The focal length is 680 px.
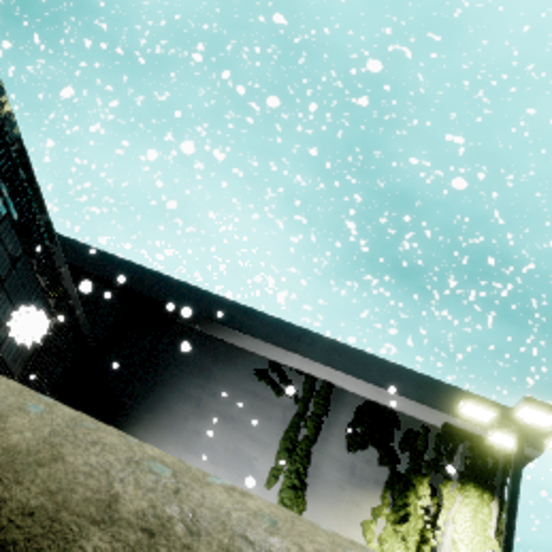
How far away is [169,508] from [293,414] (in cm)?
1643

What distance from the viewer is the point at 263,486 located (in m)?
17.8

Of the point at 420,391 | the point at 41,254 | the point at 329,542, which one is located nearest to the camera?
the point at 329,542

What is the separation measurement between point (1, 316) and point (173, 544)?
9.99 meters

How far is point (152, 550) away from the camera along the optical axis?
7.38ft

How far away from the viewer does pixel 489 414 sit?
16469 millimetres

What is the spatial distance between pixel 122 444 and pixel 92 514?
0.34m

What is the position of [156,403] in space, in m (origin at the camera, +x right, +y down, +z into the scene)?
(-3.19, 3.12, 18.34)

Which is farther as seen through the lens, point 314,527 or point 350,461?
point 350,461

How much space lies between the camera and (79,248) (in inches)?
746

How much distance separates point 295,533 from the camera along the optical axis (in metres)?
2.48

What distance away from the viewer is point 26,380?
13.1 meters

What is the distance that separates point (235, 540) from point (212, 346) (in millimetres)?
16898

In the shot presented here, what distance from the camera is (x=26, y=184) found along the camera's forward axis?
388 inches

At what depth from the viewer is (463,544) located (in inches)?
672

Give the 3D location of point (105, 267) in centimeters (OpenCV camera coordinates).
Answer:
(-478, -28, 1875)

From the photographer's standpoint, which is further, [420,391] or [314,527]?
[420,391]

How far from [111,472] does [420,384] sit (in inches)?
643

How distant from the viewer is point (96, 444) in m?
2.52

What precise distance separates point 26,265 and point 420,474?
10.7 meters

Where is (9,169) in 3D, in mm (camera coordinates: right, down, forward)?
(-3885, -1521, 9376)

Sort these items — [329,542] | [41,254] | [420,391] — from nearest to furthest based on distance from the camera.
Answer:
[329,542] → [41,254] → [420,391]

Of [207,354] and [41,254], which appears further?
[207,354]
